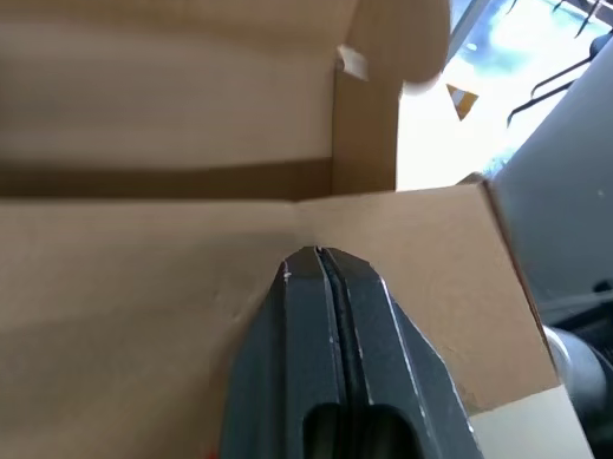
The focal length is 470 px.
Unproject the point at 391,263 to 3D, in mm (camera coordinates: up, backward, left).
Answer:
(-8, -113, -20)

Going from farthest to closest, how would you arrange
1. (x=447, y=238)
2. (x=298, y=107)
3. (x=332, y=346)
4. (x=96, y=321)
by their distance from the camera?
(x=298, y=107) > (x=447, y=238) > (x=96, y=321) > (x=332, y=346)

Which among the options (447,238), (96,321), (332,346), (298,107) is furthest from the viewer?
(298,107)

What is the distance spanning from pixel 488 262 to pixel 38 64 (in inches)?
5.62

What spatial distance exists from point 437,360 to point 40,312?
72 millimetres

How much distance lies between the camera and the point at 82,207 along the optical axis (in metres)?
0.10

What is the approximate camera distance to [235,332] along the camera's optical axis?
0.308 ft

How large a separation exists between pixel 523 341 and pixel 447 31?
0.10 meters

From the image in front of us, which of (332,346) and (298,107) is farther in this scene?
(298,107)

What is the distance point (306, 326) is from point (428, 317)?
2.17 inches

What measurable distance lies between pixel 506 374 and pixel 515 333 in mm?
10

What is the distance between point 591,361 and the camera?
14.99 inches

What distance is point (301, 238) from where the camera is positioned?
108 millimetres

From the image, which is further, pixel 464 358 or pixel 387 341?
pixel 464 358

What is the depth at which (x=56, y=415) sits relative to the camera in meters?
0.08

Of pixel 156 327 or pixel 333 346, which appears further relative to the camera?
pixel 156 327

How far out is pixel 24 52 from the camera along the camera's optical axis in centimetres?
13.6

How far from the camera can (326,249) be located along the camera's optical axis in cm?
8.7

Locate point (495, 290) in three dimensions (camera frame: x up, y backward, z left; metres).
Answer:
(-0.015, -0.118, -0.047)

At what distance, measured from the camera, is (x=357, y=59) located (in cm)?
17.6

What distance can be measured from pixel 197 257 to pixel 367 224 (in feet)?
0.14

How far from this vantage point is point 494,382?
110mm

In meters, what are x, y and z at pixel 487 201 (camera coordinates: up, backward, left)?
(0.008, -0.135, -0.051)
